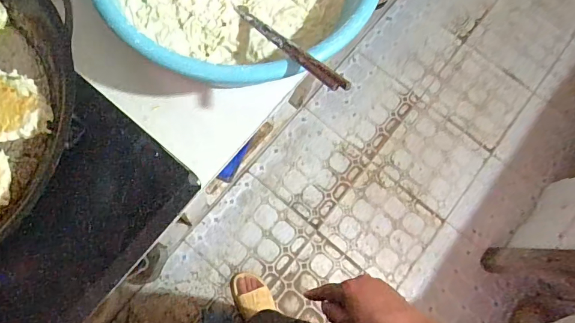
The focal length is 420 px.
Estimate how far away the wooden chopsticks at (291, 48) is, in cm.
46.5
